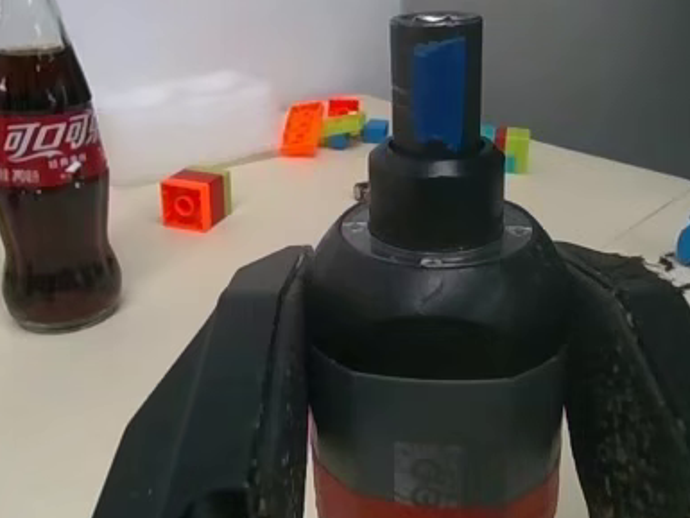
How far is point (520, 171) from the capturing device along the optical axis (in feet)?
2.048

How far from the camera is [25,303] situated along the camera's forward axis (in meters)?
0.361

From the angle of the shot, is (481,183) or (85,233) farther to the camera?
(85,233)

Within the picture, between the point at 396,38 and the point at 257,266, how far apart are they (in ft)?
0.108

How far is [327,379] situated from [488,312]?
0.071 ft

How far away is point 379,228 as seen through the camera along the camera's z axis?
84mm

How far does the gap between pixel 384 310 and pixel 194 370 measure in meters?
0.021

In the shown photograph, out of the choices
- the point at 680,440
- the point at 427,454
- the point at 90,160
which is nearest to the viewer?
the point at 680,440

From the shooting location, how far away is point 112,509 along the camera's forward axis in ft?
0.206

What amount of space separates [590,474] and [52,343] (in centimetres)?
32.8

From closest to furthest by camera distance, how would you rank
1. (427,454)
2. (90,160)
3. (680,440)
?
1. (680,440)
2. (427,454)
3. (90,160)

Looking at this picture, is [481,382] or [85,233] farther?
[85,233]

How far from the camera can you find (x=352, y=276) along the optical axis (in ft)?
0.270

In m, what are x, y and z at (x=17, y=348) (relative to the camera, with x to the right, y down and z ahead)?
(-0.160, 0.043, 0.355)

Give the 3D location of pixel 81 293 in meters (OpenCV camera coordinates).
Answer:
(-0.134, 0.017, 0.366)

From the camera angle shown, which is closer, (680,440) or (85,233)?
(680,440)

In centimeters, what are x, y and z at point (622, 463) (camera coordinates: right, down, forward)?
(2.8, 2.1, 7.2)

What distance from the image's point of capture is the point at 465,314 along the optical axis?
77 millimetres

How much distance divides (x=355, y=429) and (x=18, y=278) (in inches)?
12.52

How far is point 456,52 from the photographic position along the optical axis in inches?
2.91

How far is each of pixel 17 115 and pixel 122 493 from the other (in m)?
0.305

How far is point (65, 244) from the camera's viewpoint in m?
0.354

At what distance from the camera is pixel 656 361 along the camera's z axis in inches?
2.64
